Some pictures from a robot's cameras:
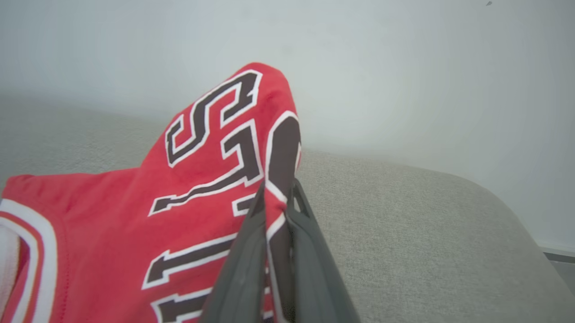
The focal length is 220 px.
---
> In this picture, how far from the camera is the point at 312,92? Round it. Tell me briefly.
The camera is 38 centimetres from the point at 312,92.
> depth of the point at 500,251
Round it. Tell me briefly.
The camera is 23 centimetres from the point at 500,251.
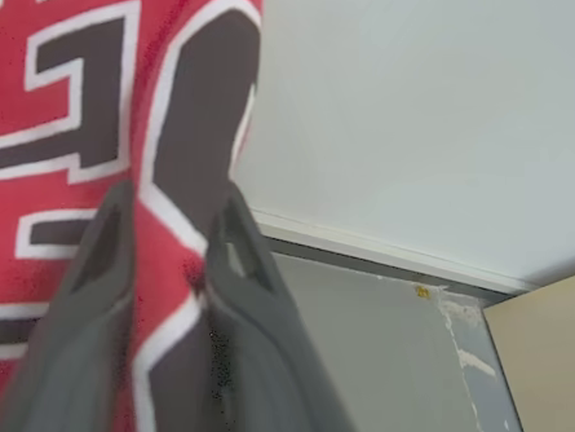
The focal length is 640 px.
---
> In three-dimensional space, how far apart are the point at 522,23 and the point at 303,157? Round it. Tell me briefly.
Best guess: 19 centimetres.
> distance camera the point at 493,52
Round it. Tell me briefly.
Depth: 47 centimetres.
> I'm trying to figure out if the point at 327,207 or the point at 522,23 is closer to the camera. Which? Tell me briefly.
It looks like the point at 522,23 is nearer.
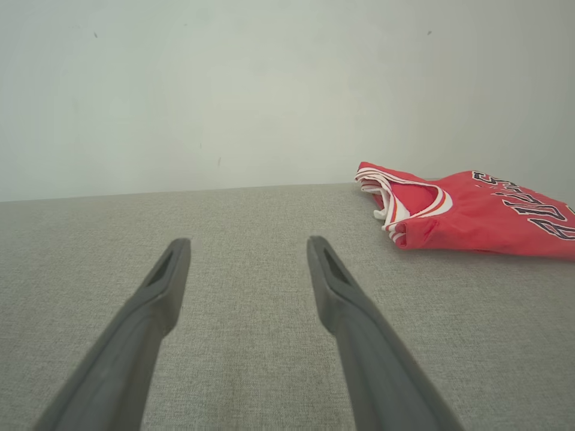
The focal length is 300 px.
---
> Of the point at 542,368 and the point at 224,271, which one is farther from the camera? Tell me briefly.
The point at 224,271, I'd say.
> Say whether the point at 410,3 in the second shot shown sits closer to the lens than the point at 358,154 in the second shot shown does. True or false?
True
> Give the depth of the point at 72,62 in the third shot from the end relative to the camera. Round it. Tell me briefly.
The depth is 39 centimetres.
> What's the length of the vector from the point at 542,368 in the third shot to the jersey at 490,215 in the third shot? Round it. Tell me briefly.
Roughly 15 centimetres in a straight line.
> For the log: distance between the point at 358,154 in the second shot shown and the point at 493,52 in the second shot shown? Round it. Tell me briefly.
Just about 13 centimetres.
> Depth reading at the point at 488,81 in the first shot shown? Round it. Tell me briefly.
Its depth is about 33 centimetres.
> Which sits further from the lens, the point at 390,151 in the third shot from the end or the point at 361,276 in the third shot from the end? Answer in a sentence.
The point at 390,151 in the third shot from the end is the more distant one.
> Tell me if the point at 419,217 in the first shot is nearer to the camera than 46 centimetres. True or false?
True
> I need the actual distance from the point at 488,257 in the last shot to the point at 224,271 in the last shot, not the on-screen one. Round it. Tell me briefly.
I'd say 24 centimetres.
